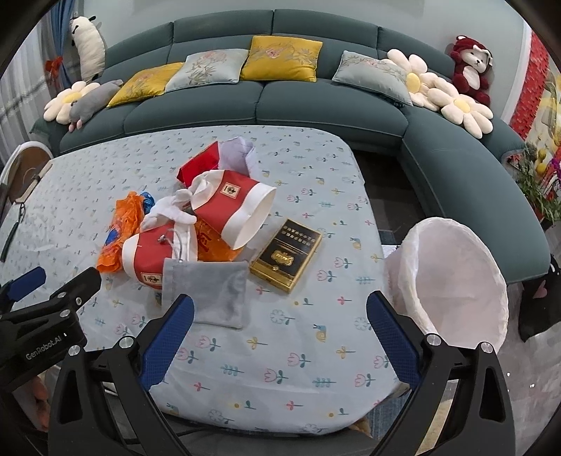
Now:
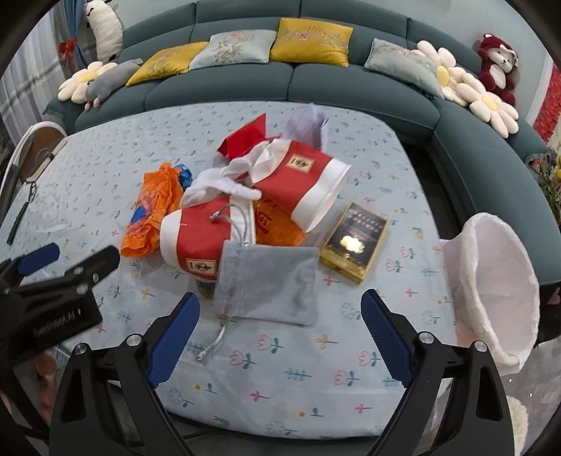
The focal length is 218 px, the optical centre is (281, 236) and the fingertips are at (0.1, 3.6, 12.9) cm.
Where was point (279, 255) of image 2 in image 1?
[209, 269]
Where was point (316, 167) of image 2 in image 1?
[242, 193]
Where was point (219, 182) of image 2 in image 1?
[167, 210]
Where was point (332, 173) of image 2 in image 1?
[253, 197]
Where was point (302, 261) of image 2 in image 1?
[233, 274]
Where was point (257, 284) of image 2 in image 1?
[193, 293]
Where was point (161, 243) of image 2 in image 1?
[123, 261]
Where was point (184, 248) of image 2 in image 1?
[139, 265]
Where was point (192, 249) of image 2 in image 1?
[145, 265]
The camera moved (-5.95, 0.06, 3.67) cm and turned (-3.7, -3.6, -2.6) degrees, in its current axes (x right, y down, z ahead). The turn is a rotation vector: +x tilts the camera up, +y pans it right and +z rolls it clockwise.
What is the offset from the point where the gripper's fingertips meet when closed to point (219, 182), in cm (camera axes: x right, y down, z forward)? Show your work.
Same point in image 1: (167, 210)
Lens distortion: too large to triangulate
Estimated depth ≈ 20.9 cm
Right of the camera ≈ -6.3 cm
Down from the camera ≈ -5.4 cm
From the fingertips = (right, down, depth) − fingertips = (-6.3, -5.4, 20.9) − (0.1, 3.6, 12.9) = (-6.4, -9.0, 8.0) cm
Between the fingers? no
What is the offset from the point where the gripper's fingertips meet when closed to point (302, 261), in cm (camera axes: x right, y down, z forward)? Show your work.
Same point in image 1: (233, 274)
Lens distortion: small
Without the rotation = (233, 274) rotated by (3.7, 3.6, 2.6) degrees = (246, 257)
Shift in x = 246 − 302 = -56 px
Pixels from centre = 246 − 281 = -35 px
Depth = (focal length × move right − pixels from centre × move ahead) ÷ shift = (218 × (-5.95) − (-35) × 3.67) ÷ (-56) = (-1297.1 − (-128.45)) ÷ (-56) = -1168.65 ÷ (-56) = 20.9 cm
Right of the camera = (x − centre x) × depth ÷ focal length = (302 − 281) × 20.9 ÷ 218 = 2.0 cm
Down from the camera = (y − centre y) × depth ÷ focal length = (261 − 236) × 20.9 ÷ 218 = 2.4 cm
From the fingertips = (right, down, depth) − fingertips = (2.0, 2.4, 20.9) − (0.1, 3.6, 12.9) = (1.9, -1.2, 8.0) cm
Between the fingers? no
